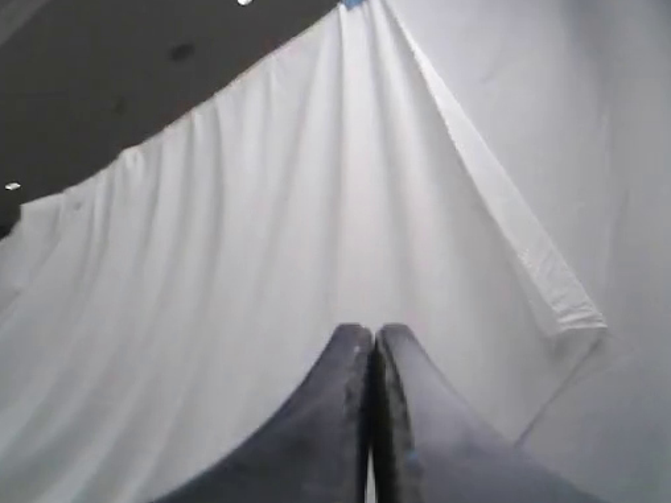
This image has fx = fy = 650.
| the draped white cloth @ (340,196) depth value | 1.22 metres |
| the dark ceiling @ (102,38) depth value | 2.51 metres |
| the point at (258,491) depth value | 0.06 metres |
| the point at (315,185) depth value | 1.24 metres |
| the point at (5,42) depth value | 2.36 metres |
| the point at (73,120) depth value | 2.85 metres |
